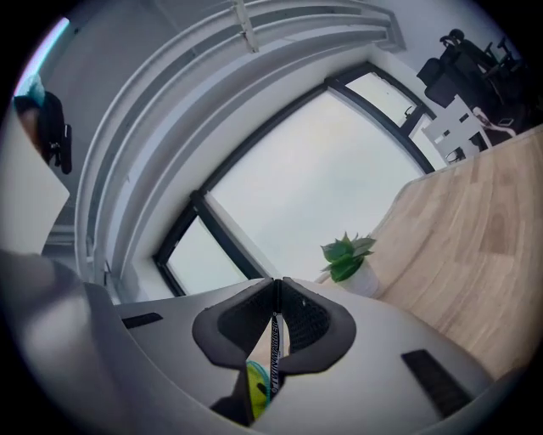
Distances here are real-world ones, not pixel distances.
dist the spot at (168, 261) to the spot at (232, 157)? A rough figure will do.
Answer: About 49 inches apart.
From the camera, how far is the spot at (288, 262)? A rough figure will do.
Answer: Estimated at 37 inches.
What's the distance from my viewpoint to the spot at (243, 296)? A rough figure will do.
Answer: 3 inches from the camera.
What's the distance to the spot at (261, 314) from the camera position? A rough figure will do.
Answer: About 3 inches from the camera.
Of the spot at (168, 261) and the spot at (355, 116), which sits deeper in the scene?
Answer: Farther: the spot at (168, 261)
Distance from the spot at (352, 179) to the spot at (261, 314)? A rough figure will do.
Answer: approx 41 inches
